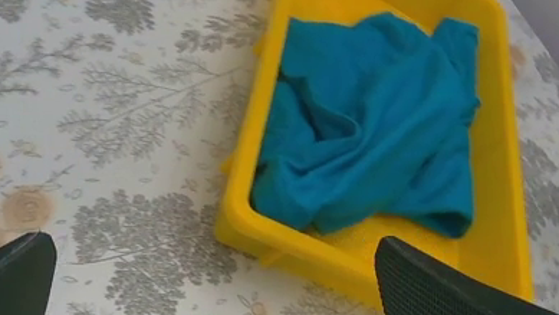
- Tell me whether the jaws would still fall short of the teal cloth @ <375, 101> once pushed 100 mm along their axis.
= Yes
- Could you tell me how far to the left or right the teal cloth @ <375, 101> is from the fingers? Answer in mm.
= 121 right
